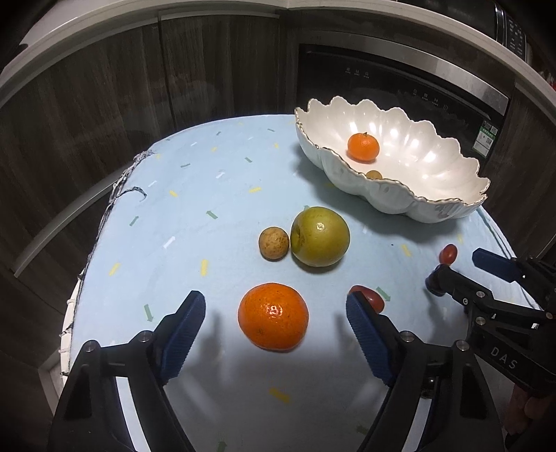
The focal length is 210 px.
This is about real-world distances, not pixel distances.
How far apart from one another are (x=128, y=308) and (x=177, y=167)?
0.206 meters

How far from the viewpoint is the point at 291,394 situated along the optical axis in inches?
4.36

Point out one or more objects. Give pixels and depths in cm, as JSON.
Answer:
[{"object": "brown longan", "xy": [274, 242], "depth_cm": 16.9}, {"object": "large orange", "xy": [274, 316], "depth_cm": 11.3}, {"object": "green fruit", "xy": [320, 236], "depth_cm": 14.7}, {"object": "blue speckled cloth", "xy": [195, 209], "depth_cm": 21.7}]

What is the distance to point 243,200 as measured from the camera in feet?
0.743

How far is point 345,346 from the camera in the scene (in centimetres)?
13.1

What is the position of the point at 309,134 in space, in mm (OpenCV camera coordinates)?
(48, -139, 261)

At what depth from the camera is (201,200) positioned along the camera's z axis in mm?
226

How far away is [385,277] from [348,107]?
298 mm

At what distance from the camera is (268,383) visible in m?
0.116

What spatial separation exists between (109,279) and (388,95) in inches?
24.96

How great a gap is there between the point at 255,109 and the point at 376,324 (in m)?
0.649

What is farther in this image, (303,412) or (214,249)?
(214,249)

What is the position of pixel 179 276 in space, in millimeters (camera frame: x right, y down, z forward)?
(-79, 33, 166)

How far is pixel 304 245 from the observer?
0.500ft

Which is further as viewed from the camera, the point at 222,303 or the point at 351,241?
the point at 351,241

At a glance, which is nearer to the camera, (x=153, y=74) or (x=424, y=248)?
(x=424, y=248)

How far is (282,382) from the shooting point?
117 millimetres

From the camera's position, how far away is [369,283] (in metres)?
0.163
